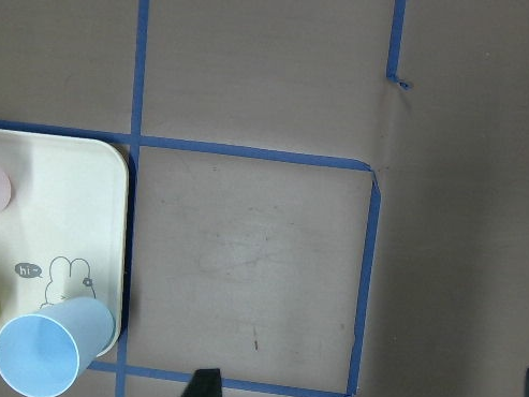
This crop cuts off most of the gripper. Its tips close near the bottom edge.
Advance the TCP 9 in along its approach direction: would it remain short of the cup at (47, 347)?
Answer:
yes
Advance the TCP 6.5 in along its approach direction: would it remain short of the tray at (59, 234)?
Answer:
yes
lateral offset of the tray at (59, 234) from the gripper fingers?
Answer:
11.7 in to the left
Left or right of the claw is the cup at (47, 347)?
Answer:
left
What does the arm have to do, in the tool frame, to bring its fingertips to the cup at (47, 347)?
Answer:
11.7 in to the left, 4.8 in down, 12.1 in forward
